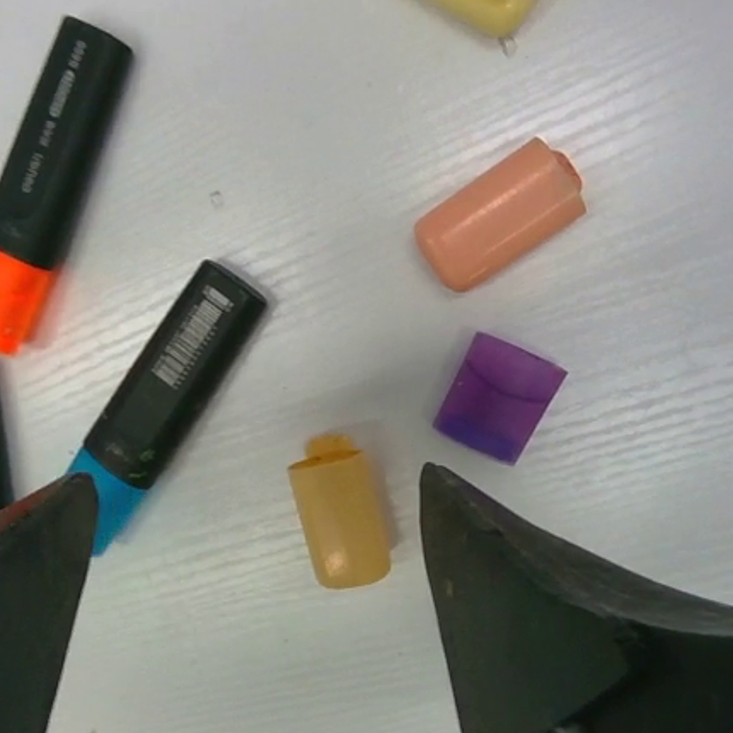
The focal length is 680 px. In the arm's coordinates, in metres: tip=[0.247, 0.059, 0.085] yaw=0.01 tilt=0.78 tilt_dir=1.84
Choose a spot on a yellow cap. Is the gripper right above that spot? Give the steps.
Yellow cap: at (340, 524)
Going straight down, the gripper lands at: (317, 432)
Gap right in the image ≈ 0.010 m
Gap up in the image ≈ -0.025 m
Image right, in the arm's axes = (cos(yaw), sin(yaw)) = (cos(0.01), sin(0.01)) = (1.000, 0.010)
Image up, in the arm's axes = (-sin(yaw), cos(yaw)) = (-0.010, 1.000)
Move = gap right × image right + gap up × image up = 0.010 × (1.000, 0.010) + (-0.025) × (-0.010, 1.000) = (0.010, -0.025) m
New position = tip + move = (0.247, 0.059) + (0.010, -0.025) = (0.257, 0.034) m
Length of the move = √(0.010² + (-0.025)²) = 0.027 m
Lined up (within 0.02 m)? 0.027 ≥ 0.02, so no
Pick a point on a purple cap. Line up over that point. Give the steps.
Purple cap: at (502, 394)
Going straight down, the gripper lands at: (317, 432)
Gap right in the image ≈ 0.055 m
Gap up in the image ≈ 0.013 m
Image right, in the arm's axes = (cos(yaw), sin(yaw)) = (cos(0.01), sin(0.01)) = (1.000, 0.010)
Image up, in the arm's axes = (-sin(yaw), cos(yaw)) = (-0.010, 1.000)
Move = gap right × image right + gap up × image up = 0.055 × (1.000, 0.010) + 0.013 × (-0.010, 1.000) = (0.055, 0.014) m
New position = tip + move = (0.247, 0.059) + (0.055, 0.014) = (0.302, 0.073) m
Length of the move = √(0.055² + 0.014²) = 0.057 m
Lined up before the move (within 0.02 m)? 0.057 ≥ 0.02, so no
